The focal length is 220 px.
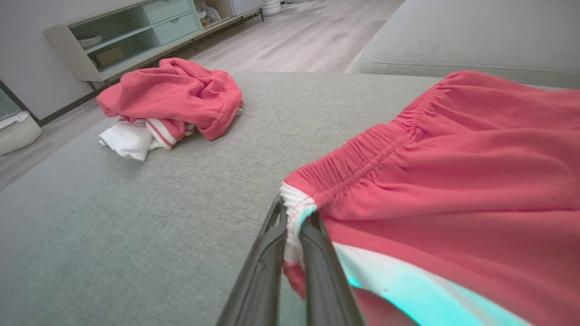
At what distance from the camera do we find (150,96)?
244mm

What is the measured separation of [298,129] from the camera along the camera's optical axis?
0.221m

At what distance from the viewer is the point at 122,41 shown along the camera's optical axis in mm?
1701

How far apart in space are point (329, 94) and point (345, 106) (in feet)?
0.136

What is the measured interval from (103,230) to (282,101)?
8.77 inches

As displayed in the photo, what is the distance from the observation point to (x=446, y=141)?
139 mm

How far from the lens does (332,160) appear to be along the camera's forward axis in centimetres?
13.4

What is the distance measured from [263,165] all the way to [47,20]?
229.1 cm

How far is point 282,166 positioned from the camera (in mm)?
185

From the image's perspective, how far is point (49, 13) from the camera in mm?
1384

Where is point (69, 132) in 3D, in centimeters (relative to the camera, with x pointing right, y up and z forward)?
(-138.7, 31.1, 135.5)

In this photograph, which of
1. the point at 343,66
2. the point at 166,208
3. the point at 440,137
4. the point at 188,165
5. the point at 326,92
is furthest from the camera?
the point at 343,66

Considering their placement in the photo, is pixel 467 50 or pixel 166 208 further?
pixel 467 50

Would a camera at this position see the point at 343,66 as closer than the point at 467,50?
No

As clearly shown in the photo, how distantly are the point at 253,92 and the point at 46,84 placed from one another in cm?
213.1

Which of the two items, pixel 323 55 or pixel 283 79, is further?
pixel 323 55

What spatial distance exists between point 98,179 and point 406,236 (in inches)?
11.70

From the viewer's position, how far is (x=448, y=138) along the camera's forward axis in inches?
5.50

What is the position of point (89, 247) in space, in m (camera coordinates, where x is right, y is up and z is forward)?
(-0.165, -0.054, 0.179)

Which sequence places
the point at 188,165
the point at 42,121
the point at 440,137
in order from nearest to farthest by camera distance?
the point at 440,137 → the point at 188,165 → the point at 42,121

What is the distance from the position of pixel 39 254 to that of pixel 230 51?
216.1cm

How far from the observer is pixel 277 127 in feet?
0.753

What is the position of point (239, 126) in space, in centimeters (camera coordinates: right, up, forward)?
(-5.6, 6.1, 24.5)
